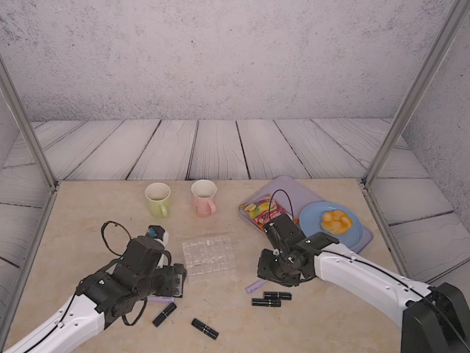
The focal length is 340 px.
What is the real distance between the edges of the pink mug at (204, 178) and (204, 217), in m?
0.124
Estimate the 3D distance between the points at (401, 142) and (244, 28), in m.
0.636
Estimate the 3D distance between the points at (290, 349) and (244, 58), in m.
0.783
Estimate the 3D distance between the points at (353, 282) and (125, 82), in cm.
79.9
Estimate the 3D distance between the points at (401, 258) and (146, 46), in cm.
100.8
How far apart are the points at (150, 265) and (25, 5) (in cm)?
72.1
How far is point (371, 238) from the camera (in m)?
1.055
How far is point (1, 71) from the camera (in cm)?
92.7
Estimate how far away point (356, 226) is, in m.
1.075
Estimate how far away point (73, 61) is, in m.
0.937
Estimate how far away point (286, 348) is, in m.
0.852
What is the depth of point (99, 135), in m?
1.123
